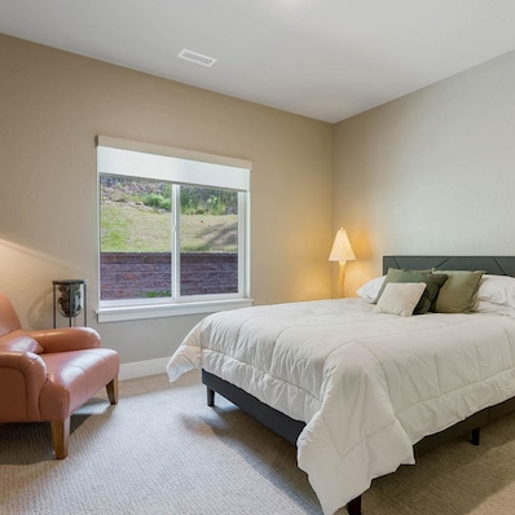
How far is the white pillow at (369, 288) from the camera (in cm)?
350.8
